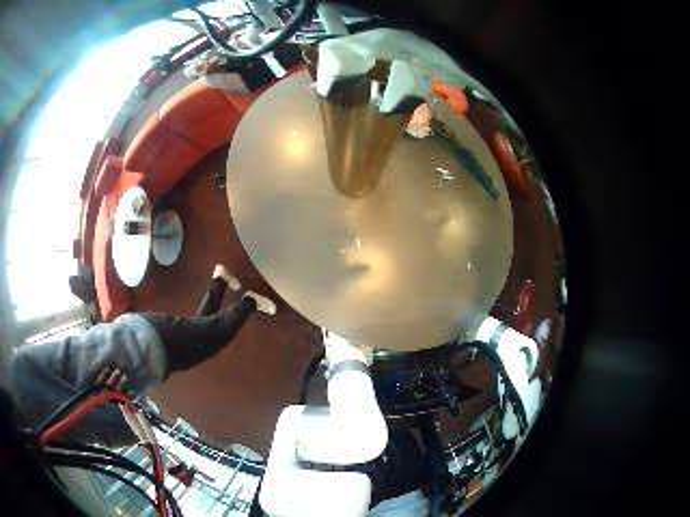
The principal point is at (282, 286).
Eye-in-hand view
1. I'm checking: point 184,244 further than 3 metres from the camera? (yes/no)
No
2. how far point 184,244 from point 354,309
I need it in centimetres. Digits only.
163.6
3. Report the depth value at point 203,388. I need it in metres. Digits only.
1.744
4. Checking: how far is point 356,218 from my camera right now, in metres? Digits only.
0.300
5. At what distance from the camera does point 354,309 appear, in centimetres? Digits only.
33.5
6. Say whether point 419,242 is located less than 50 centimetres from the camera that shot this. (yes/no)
Yes
